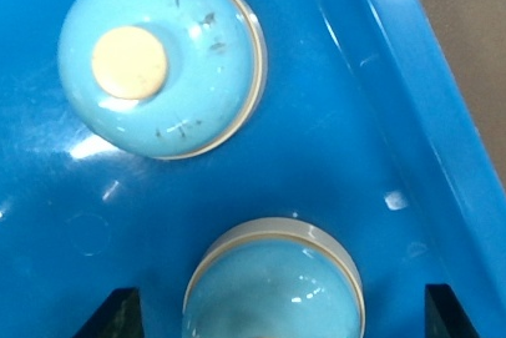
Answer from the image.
Along the tool's pointing axis, how far past the tip is the tray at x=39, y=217? Use a full sentence. Answer: The gripper's remaining advance to be level with the tray is 0.6 inches.
Where does the tray sit, left or right, with respect to the gripper? Use a full sentence. Answer: Horizontally, the tray is offset from the gripper to the left.
